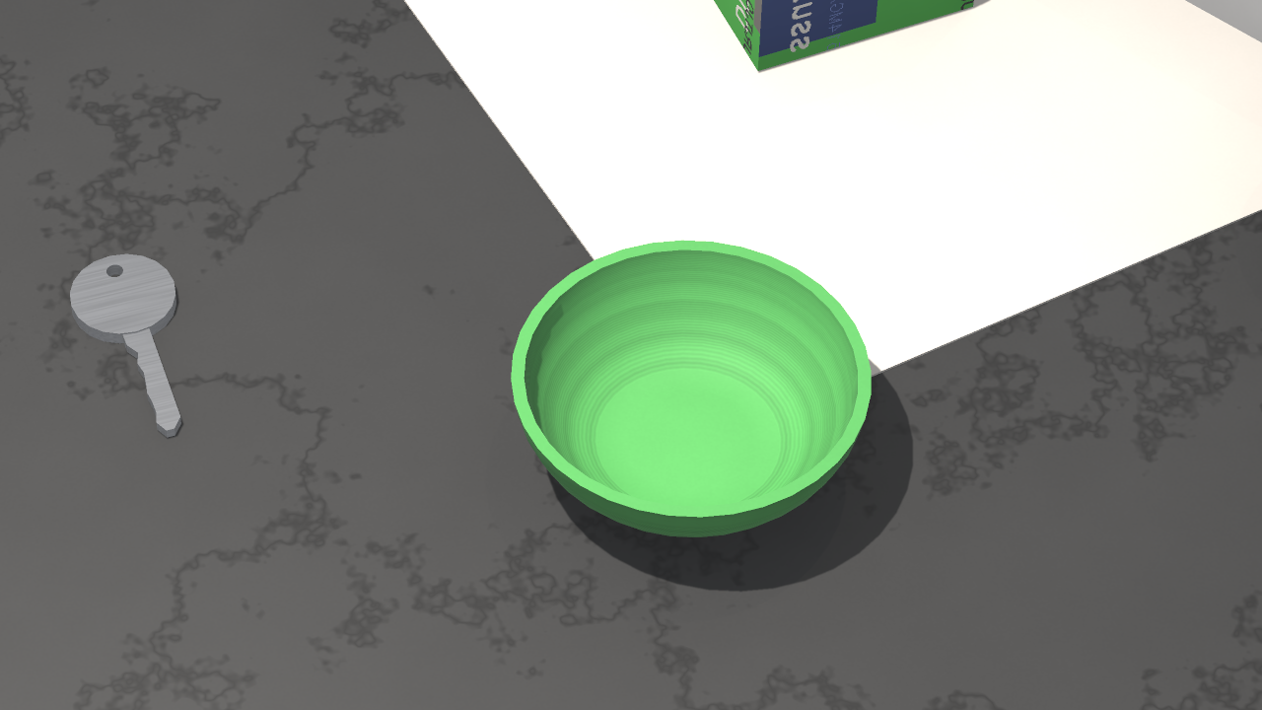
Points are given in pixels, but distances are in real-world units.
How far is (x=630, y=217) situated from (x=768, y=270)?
0.06 meters

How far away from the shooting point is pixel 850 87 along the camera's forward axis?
40.91 inches

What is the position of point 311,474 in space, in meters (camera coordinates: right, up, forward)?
(-0.074, -0.028, 0.956)

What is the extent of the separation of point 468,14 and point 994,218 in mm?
147

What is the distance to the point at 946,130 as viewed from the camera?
1.03m

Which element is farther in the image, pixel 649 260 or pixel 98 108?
pixel 98 108

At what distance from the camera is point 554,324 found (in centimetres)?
95.8

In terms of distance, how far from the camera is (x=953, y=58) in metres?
1.05

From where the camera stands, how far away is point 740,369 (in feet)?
3.19

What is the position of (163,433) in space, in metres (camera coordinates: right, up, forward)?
(-0.109, -0.018, 0.962)

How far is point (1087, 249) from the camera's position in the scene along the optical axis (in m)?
1.00

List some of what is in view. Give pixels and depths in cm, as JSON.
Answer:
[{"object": "key", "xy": [131, 319], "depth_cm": 98.1}]

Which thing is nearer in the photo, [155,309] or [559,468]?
[559,468]

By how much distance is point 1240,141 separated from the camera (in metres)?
1.03

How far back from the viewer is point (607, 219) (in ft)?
3.31

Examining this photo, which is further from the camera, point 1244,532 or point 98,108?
point 98,108

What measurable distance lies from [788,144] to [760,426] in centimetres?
9.4

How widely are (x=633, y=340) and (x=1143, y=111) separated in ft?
0.51
